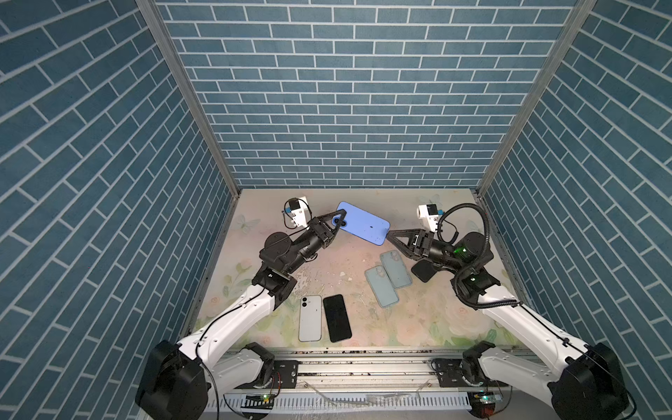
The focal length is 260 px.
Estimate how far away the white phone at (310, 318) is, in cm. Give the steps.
Real size ≈ 15.3 cm
Edges: (310, 294), (310, 342)
Size in the image = 342 - 294 = 48 px
Distance = focal length · real size / size in the image = 260 · 15.3 / 48 = 82.9 cm
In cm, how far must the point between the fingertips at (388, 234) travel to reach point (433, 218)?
12.5
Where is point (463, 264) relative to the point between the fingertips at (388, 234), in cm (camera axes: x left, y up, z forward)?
-15.6, -6.0, -8.2
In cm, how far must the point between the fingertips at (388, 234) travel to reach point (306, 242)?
20.8
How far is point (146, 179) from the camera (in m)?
0.718
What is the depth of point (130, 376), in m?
0.662
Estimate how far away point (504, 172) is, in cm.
110.3
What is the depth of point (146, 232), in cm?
71.7
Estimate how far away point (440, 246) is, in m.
0.624
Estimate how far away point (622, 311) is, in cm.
62.8
